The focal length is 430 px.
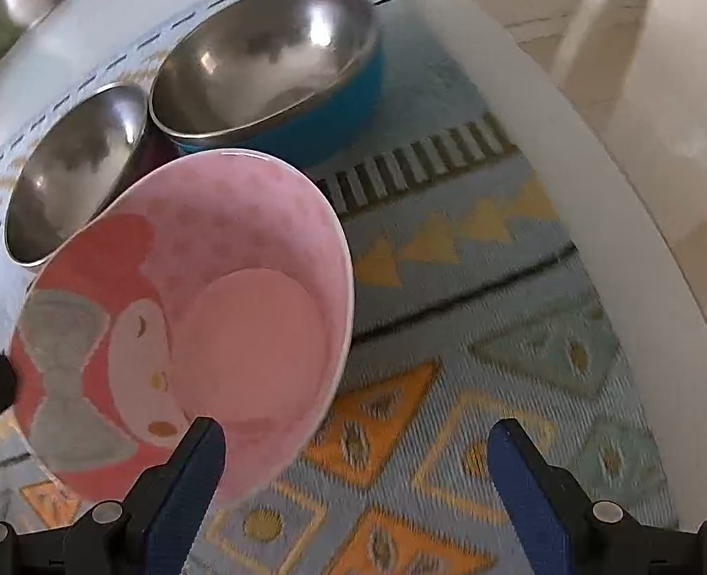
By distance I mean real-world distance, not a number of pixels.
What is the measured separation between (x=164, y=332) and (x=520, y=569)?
0.601ft

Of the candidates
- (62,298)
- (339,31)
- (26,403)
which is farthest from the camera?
(339,31)

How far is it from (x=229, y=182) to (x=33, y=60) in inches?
23.23

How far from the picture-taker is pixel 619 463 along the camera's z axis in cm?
13.1

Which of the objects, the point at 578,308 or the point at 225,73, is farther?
the point at 225,73

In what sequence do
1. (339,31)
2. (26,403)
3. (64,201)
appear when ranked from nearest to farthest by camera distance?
(26,403)
(339,31)
(64,201)

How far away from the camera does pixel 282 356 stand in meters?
0.175

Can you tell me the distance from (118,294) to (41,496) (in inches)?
6.09

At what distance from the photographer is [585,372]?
0.484ft

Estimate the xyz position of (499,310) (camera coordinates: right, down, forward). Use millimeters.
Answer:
(59, 9, 165)

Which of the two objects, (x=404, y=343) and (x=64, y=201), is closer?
(x=404, y=343)

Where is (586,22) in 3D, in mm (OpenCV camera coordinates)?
(256, -295, 353)

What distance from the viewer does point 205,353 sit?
0.599ft

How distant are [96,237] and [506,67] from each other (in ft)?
0.736

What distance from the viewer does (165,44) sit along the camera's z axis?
0.307m

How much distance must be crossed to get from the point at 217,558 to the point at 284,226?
147 millimetres

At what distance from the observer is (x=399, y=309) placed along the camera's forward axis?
0.175m

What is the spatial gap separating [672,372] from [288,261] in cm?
16.8

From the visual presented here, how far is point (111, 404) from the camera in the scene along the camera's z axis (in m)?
0.150

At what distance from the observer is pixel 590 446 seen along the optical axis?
138 millimetres

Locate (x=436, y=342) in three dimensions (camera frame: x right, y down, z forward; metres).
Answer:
(0.033, 0.022, 0.167)

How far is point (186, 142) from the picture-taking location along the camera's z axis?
161 millimetres

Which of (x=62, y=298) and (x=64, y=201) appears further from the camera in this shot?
(x=64, y=201)
